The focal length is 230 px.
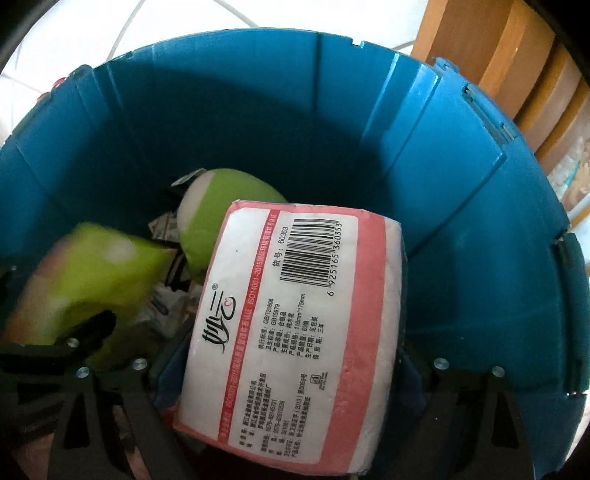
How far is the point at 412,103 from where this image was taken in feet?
0.494

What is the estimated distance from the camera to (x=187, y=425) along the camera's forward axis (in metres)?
0.063

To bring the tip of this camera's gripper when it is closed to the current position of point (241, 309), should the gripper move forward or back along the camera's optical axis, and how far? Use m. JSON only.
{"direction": "back", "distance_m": 0.049}

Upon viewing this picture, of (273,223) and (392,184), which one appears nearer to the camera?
(273,223)

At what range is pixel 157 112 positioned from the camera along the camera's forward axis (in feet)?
0.610

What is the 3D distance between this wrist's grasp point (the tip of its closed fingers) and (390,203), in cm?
14.0

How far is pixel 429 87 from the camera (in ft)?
0.409

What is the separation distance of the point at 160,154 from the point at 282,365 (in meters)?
0.289

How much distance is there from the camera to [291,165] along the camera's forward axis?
0.842ft

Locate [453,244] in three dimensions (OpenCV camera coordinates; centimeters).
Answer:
(9.5, -0.3, 11.2)

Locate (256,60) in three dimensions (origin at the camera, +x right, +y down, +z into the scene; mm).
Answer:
(-32, -166, 145)

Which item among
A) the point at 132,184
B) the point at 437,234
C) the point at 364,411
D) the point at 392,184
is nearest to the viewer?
the point at 364,411

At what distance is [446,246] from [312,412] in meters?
0.119

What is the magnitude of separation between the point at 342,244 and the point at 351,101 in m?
0.167

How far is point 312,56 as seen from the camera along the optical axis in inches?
5.53

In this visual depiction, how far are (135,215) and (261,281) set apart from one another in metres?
0.304

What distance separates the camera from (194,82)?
16.2 centimetres

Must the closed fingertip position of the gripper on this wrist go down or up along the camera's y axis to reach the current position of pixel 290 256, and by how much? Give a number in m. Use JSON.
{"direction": "up", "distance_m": 0.034}

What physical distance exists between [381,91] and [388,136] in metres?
0.049

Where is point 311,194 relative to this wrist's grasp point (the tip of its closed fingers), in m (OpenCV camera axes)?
(0.023, -0.110, 0.169)

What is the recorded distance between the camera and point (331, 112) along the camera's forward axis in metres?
0.190

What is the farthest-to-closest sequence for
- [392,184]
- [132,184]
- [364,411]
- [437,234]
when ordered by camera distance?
[132,184] > [392,184] > [437,234] > [364,411]

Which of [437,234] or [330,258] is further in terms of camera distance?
[437,234]

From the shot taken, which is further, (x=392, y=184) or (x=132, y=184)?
(x=132, y=184)

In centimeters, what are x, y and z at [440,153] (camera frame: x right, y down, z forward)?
(10.3, -6.8, 12.5)

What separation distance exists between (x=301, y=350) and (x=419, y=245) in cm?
12.2

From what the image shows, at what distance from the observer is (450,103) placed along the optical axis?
0.107 metres
